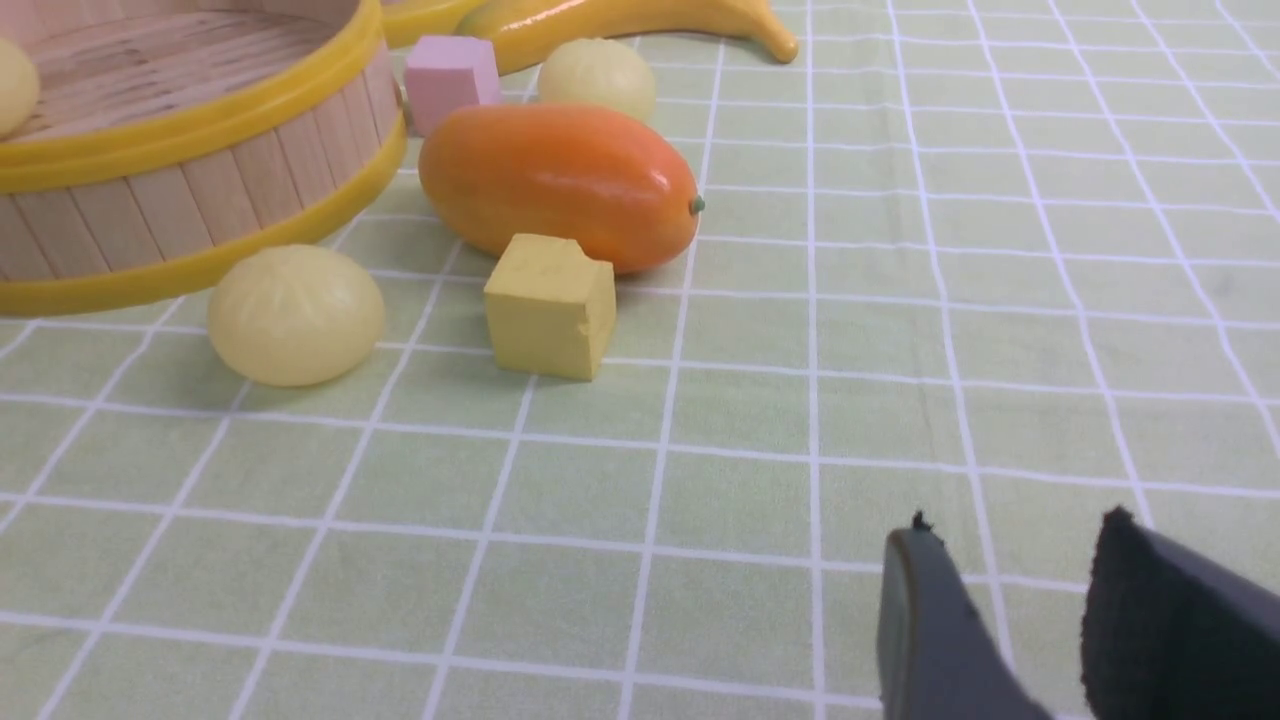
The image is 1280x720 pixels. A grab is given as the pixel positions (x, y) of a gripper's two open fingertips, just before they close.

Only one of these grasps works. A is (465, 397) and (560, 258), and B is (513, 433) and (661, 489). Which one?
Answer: A

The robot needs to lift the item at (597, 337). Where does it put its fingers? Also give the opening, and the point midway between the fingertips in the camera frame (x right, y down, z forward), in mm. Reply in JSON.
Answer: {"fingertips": [[481, 318], [636, 340]], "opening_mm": 57, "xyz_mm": [-36, -17, 319]}

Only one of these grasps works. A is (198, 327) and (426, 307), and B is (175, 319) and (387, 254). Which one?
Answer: A

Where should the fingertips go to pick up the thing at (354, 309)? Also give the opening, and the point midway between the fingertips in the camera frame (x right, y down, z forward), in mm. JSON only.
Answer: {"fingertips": [[189, 379], [415, 305]], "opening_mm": 78, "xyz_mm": [-123, -12, 317]}

